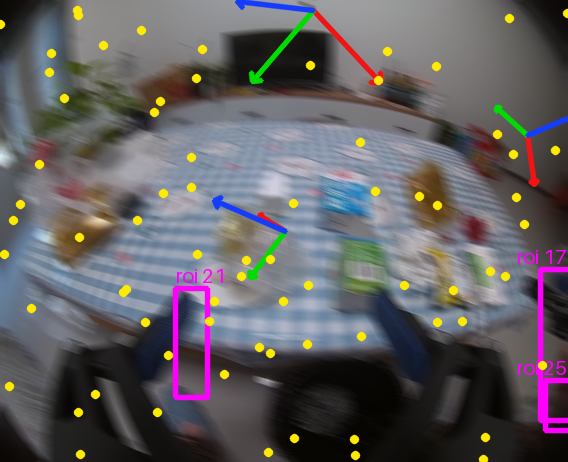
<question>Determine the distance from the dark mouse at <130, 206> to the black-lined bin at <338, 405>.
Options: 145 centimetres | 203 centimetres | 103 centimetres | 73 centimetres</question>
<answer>73 centimetres</answer>
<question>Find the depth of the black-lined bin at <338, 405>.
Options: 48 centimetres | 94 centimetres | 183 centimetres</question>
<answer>48 centimetres</answer>
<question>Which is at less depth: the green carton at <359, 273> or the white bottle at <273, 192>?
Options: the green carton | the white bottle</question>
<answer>the green carton</answer>
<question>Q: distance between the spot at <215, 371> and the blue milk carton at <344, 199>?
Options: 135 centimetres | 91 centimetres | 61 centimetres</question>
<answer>61 centimetres</answer>
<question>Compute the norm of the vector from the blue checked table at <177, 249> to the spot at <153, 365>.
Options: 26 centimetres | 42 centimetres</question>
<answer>26 centimetres</answer>
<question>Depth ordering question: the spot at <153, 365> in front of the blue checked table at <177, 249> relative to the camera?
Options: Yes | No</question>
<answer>Yes</answer>
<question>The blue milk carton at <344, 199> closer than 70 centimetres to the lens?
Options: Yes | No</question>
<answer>Yes</answer>
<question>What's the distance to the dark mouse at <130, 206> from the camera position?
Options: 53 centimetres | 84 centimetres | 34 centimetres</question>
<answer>34 centimetres</answer>
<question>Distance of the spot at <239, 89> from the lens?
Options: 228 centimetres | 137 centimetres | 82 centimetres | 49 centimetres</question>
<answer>137 centimetres</answer>
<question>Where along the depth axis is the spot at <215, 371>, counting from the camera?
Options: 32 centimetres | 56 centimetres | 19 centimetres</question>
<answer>56 centimetres</answer>
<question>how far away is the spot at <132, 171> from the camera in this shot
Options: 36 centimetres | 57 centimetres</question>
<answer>36 centimetres</answer>
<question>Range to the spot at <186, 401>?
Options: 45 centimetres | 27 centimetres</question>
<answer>45 centimetres</answer>
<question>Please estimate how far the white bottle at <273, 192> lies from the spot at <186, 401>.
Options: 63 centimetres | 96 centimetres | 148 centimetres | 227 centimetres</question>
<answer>63 centimetres</answer>
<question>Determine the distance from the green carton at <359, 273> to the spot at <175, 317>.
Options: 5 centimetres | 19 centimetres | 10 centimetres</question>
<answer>19 centimetres</answer>
